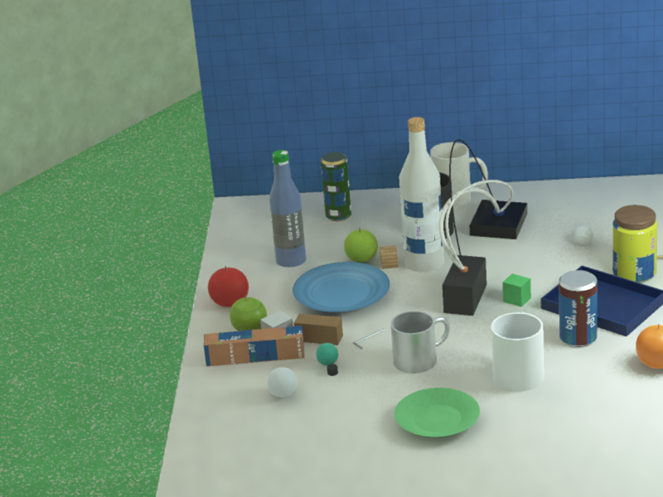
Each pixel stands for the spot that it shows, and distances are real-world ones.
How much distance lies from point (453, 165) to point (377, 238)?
216 millimetres

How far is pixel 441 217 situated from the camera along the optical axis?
10.646ft

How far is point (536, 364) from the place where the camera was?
298.3 centimetres

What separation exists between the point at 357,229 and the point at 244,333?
388 millimetres

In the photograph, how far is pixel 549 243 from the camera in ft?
11.241

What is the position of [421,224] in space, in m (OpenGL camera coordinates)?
(0.169, 0.044, -3.318)

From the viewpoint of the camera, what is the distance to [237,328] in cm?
320.2

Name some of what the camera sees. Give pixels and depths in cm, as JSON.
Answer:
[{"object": "can", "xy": [336, 186], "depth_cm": 352.8}, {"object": "bottle", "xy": [420, 205], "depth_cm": 329.8}]

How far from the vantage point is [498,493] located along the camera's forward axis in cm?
275.9

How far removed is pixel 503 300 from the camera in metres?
3.251

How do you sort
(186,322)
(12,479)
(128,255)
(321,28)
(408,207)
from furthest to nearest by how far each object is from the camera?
(128,255) → (186,322) → (12,479) → (321,28) → (408,207)

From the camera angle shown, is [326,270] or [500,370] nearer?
[500,370]

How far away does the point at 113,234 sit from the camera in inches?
206.57

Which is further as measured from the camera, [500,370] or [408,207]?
[408,207]

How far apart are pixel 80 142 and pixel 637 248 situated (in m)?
2.877

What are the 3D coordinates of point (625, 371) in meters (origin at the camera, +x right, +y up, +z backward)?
(0.502, -0.210, -3.025)

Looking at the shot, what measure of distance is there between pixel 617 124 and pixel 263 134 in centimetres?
73.9

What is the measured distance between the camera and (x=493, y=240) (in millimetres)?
3454
